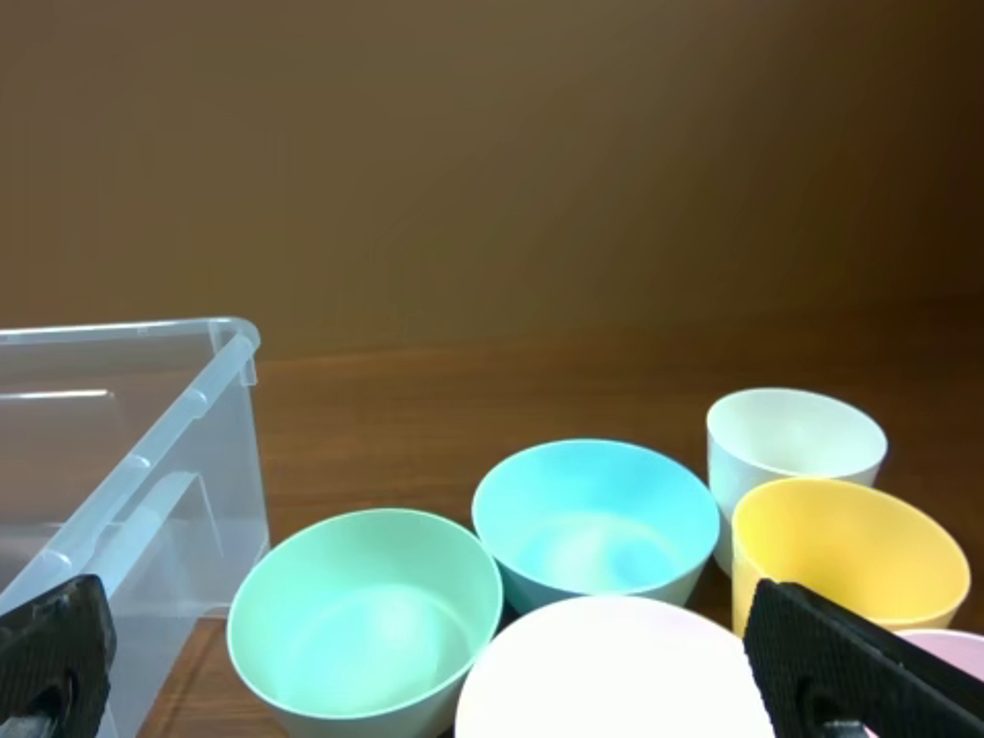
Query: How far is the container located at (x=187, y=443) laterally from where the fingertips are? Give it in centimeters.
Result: 10.6 centimeters to the left
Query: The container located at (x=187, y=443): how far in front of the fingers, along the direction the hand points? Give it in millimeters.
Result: 159 millimeters
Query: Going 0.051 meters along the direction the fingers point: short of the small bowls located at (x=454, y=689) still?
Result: Yes
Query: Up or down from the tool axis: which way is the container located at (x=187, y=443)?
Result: Down
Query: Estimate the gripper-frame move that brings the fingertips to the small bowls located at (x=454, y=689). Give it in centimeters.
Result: 0.2 centimeters to the right / 14.1 centimeters down / 10.3 centimeters forward
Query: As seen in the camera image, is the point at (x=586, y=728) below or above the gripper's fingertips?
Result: Below
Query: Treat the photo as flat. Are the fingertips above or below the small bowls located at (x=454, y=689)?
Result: Above
